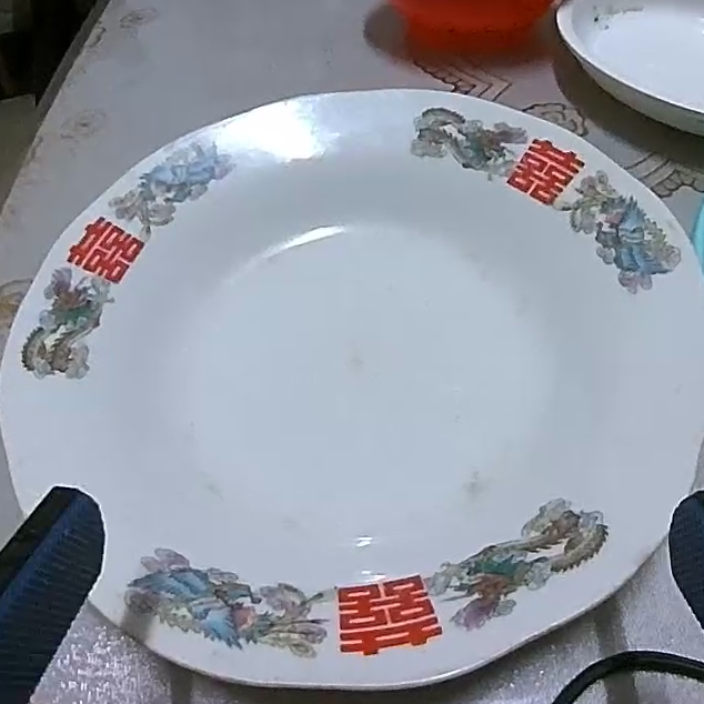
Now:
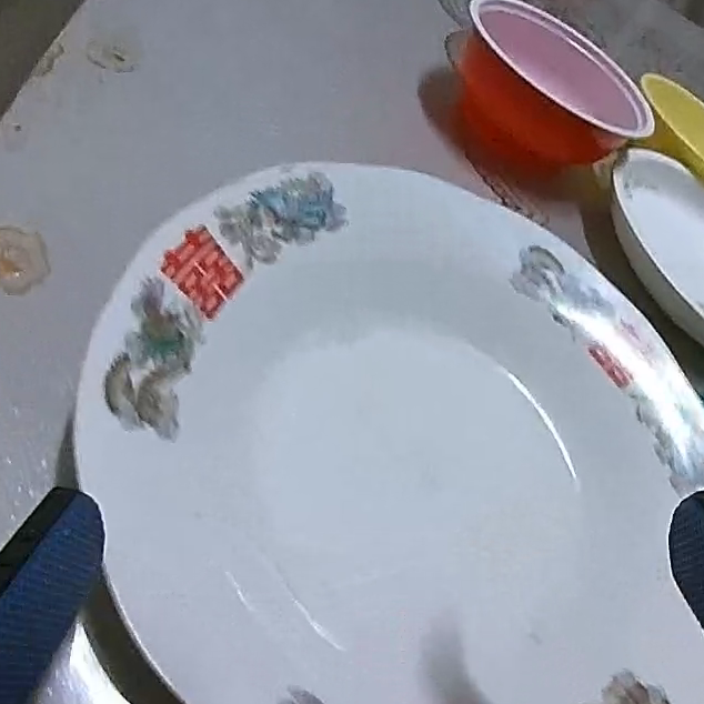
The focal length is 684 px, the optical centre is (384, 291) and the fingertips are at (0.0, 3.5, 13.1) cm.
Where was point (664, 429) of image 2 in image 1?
[606, 228]
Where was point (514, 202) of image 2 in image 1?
[468, 83]
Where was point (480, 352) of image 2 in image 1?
[396, 229]
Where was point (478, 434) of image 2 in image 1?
[404, 303]
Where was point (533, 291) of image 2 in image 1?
[436, 150]
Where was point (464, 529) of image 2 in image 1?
[391, 394]
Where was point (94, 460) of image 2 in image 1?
[13, 412]
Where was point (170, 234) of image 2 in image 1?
[73, 233]
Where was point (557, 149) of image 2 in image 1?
[501, 17]
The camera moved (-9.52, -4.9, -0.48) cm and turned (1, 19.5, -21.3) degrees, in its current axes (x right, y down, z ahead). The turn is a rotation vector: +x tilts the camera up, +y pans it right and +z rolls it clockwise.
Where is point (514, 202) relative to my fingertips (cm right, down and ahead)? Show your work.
Match in image 1: (468, 83)
Lens distortion: small
With the camera's turn undone = (468, 83) rotated by (-1, -19.5, 21.3) degrees = (306, 98)
Disparity in x = 306 - 514 = -208 px
Pixels from centre = 306 - 384 = -78 px
Depth = (focal length * move right - pixels from centre * move ahead) / disparity = (684 * (-9.52) - (-78) * (-0.48)) / (-208) = (-6511.68 - 37.44) / (-208) = -6549.12 / (-208) = 31.5 cm
Right of the camera ~ 6.1 cm
Down from the camera ~ -4.2 cm
From the fingertips = (right, down, depth) - fingertips = (6.1, -4.2, 31.5) - (0.0, 3.5, 13.1) = (6.1, -7.7, 18.4) cm
Would closing now pinch that exact spot? no
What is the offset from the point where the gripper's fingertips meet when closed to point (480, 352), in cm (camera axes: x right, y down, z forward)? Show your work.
Match in image 1: (396, 229)
Lens distortion: small
With the camera's turn undone = (396, 229) rotated by (-1, -19.5, 21.3) degrees = (182, 203)
Disparity in x = 182 - 480 = -298 px
Pixels from centre = 182 - 384 = -202 px
Depth = (focal length * move right - pixels from centre * move ahead) / disparity = (684 * (-9.52) - (-202) * (-0.48)) / (-298) = (-6511.68 - 96.96) / (-298) = -6608.64 / (-298) = 22.2 cm
Right of the camera = (x - centre x) * depth / focal length = (480 - 384) * 22.2 / 684 = 3.1 cm
Down from the camera = (y - centre y) * depth / focal length = (352 - 291) * 22.2 / 684 = 2.0 cm
From the fingertips = (right, down, depth) - fingertips = (3.1, 2.0, 22.2) - (0.0, 3.5, 13.1) = (3.1, -1.5, 9.1) cm
Would closing now pinch that exact spot? no
